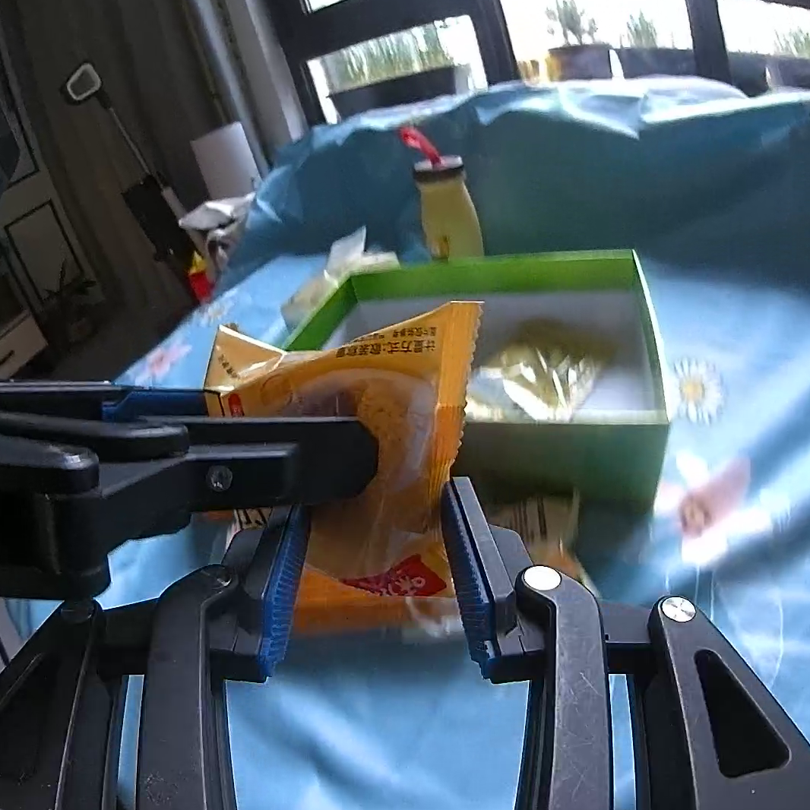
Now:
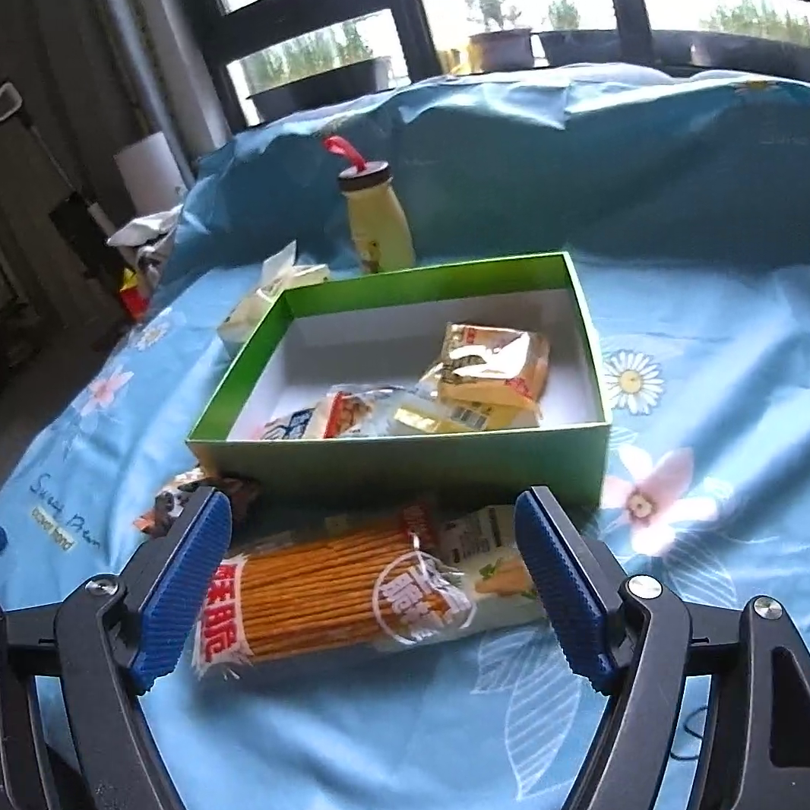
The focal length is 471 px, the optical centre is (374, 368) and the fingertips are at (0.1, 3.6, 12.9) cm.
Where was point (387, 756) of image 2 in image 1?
[396, 750]
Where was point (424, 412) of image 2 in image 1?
[480, 399]
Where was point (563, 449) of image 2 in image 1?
[617, 446]
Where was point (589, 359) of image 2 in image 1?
[653, 362]
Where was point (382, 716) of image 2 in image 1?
[397, 707]
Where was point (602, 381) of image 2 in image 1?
[666, 385]
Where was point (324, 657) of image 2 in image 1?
[350, 640]
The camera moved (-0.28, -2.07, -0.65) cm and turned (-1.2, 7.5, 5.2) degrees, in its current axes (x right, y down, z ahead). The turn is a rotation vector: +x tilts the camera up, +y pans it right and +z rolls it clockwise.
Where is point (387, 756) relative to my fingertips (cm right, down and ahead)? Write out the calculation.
Match in image 1: (396, 750)
Lens distortion: too large to triangulate
Depth ~ 17.1 cm
Right of the camera ~ 0.7 cm
Down from the camera ~ 18.8 cm
From the fingertips = (right, down, depth) - fingertips = (0.7, 18.8, 17.1) - (0.1, 3.6, 12.9) = (0.6, 15.2, 4.2) cm
If I closed now, would that point be between the fingertips? no
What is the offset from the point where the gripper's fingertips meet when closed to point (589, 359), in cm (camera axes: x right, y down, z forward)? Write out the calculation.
Match in image 1: (653, 362)
Lens distortion: too large to triangulate
Depth ~ 28.9 cm
Right of the camera ~ 14.3 cm
Down from the camera ~ -0.6 cm
From the fingertips = (right, down, depth) - fingertips = (14.3, -0.6, 28.9) - (0.1, 3.6, 12.9) = (14.2, -4.2, 16.0) cm
If I closed now, would that point be between the fingertips? no
